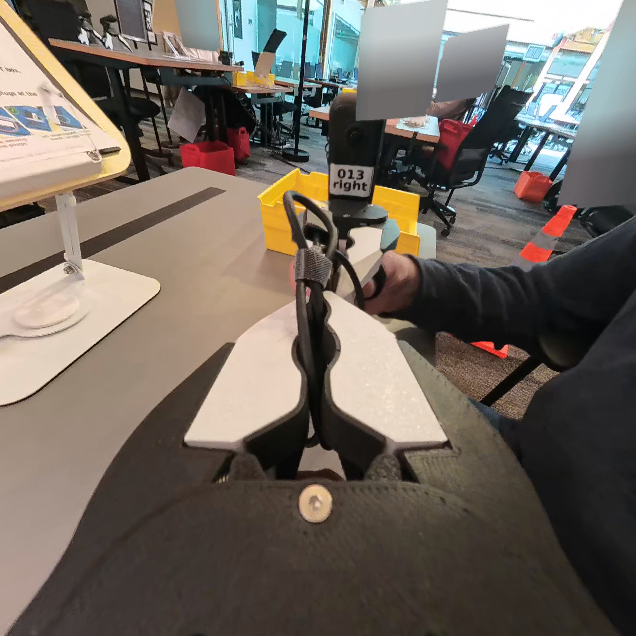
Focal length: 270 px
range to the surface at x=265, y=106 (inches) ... 141.8
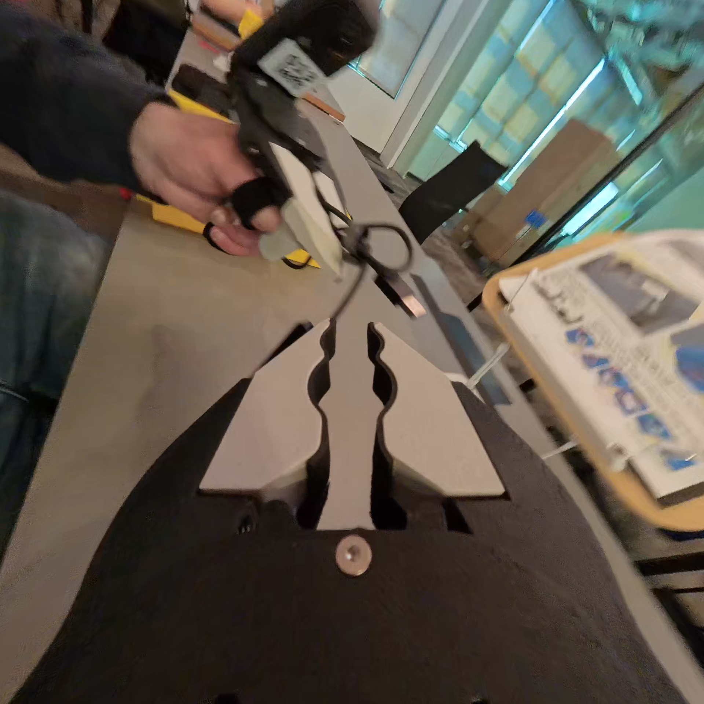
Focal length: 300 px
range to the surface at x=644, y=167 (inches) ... 166.4
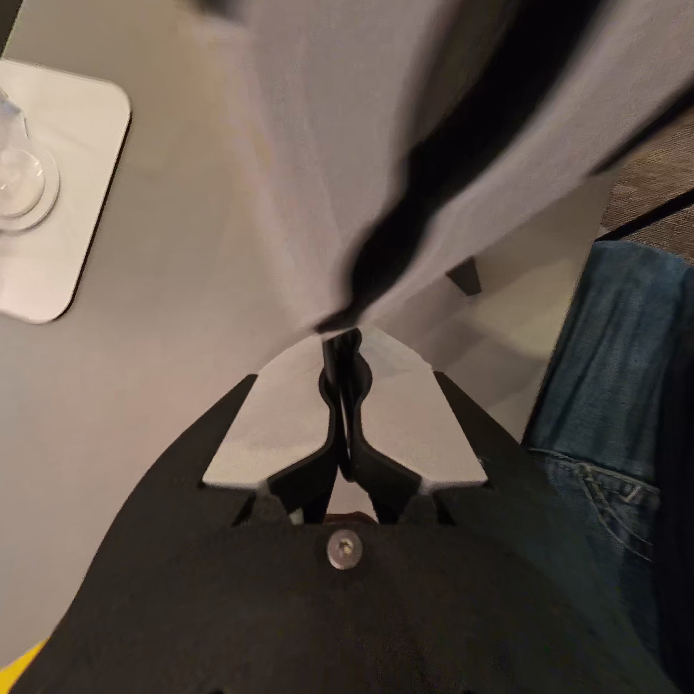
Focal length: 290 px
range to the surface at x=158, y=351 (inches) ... 10.1
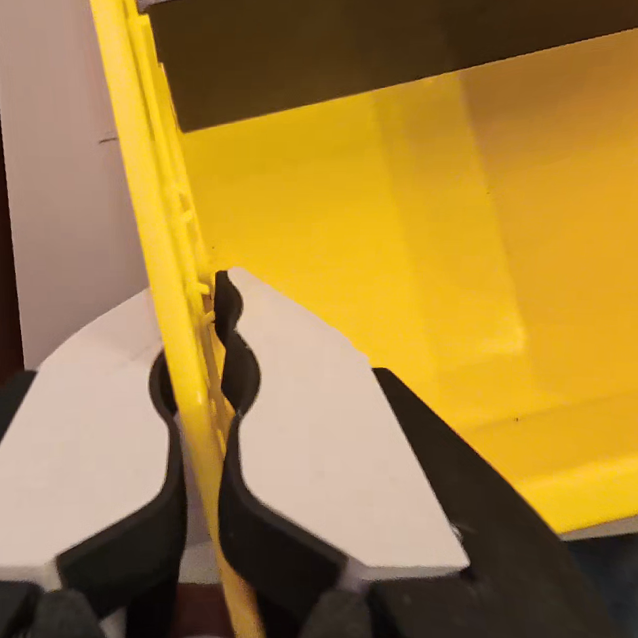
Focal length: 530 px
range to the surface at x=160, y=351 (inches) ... 3.7
